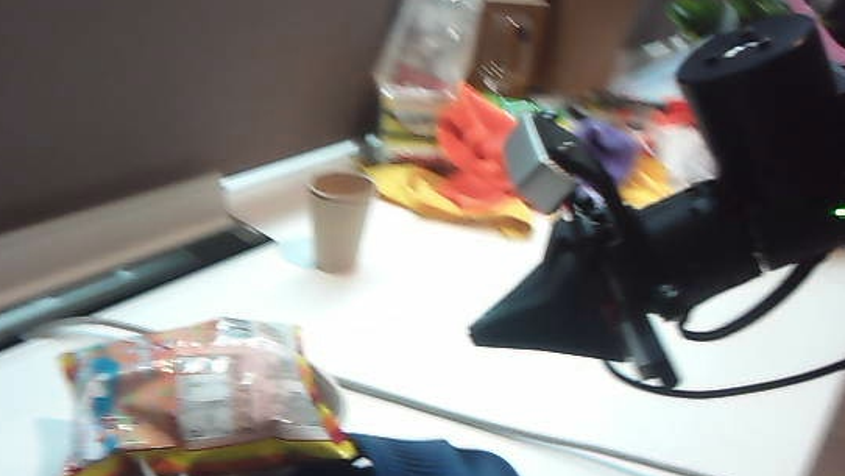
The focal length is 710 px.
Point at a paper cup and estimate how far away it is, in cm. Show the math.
Pixel: (339, 194)
Endpoints: (341, 172), (341, 270)
Size in the image = 270 - 172 = 98 px
Actual size ~ 11.1 cm
Distance from the camera = focal length * actual size / size in the image = 710 * 11.1 / 98 = 80.4 cm
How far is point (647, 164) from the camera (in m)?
1.060
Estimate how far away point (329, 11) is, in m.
0.929
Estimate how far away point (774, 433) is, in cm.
64.2
